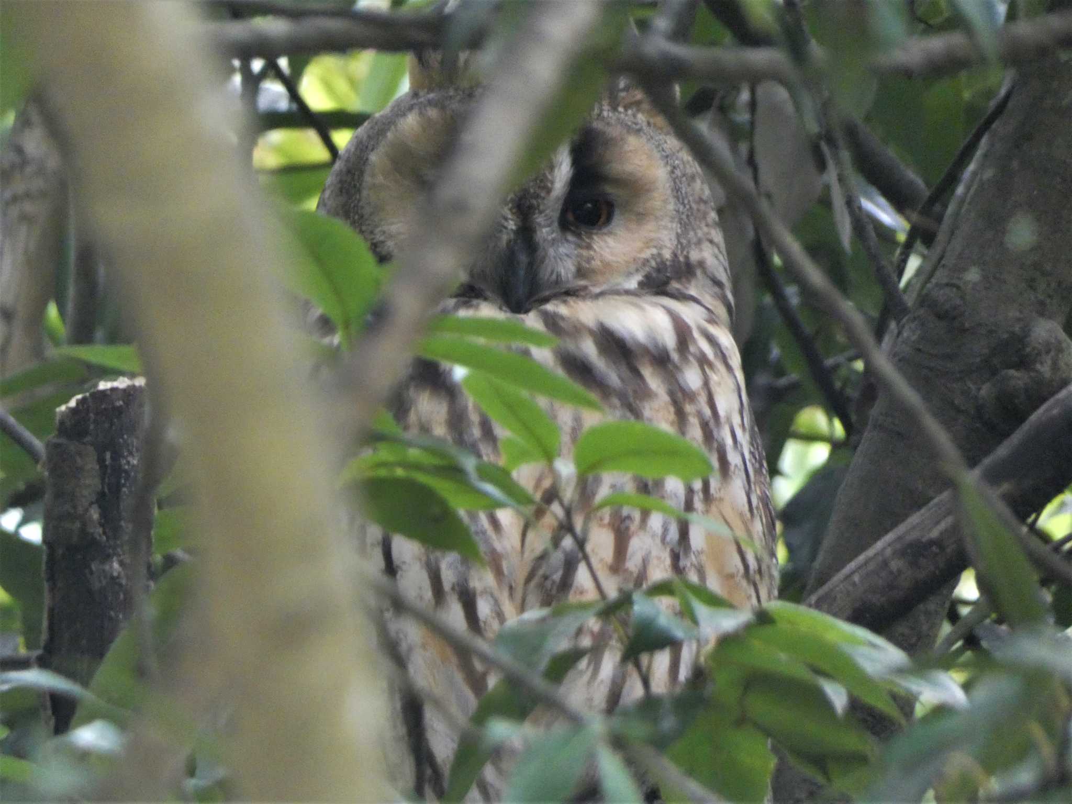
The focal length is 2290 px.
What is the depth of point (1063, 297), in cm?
74.5
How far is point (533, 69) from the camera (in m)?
0.421
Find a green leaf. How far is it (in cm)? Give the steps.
Pixel: (506, 368)
Opposite edges: (422, 340), (600, 406)
Size in pixels = √((600 - 422)² + (406 - 340)²) = 190 px
Physical size ≈ 4.2 cm
Distance from the camera = focal length · physical size / size in pixels = 2290 · 4.2 / 190 = 50.6 cm
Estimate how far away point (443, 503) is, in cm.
53.0
